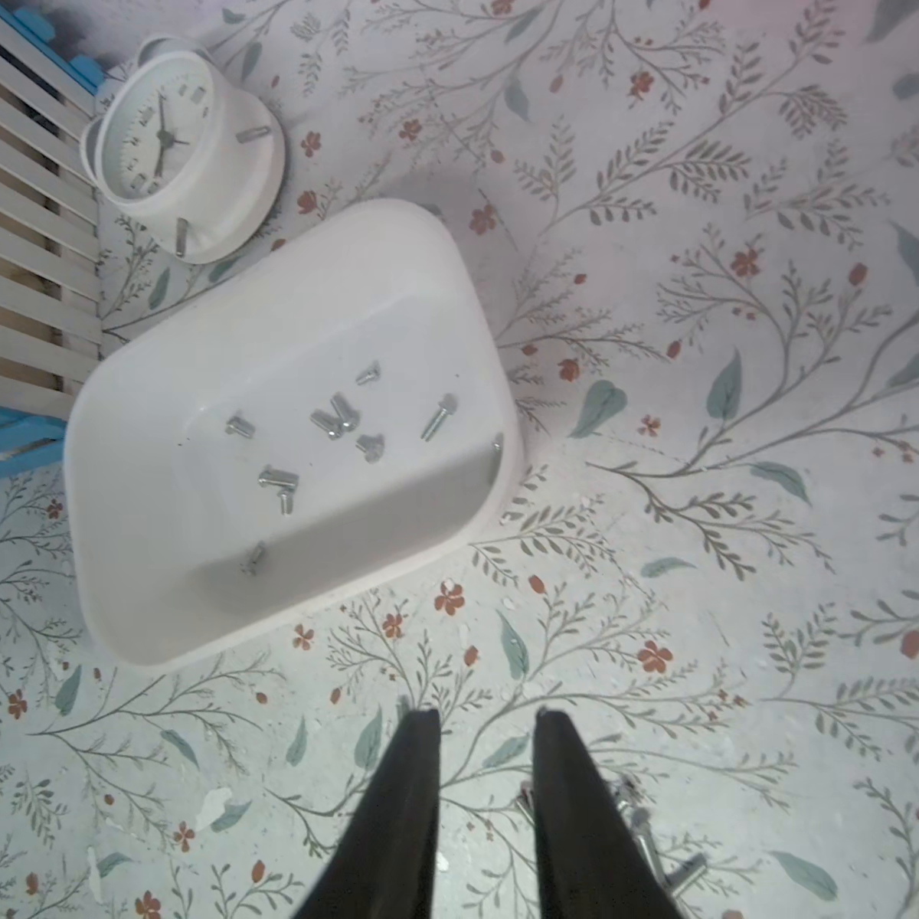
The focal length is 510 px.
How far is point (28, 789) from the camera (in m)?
0.347
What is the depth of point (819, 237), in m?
0.244
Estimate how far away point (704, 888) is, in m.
0.223
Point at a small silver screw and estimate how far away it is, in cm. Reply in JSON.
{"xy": [446, 403], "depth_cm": 29.0}
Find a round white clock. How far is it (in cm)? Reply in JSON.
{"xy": [186, 145], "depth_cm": 31.5}
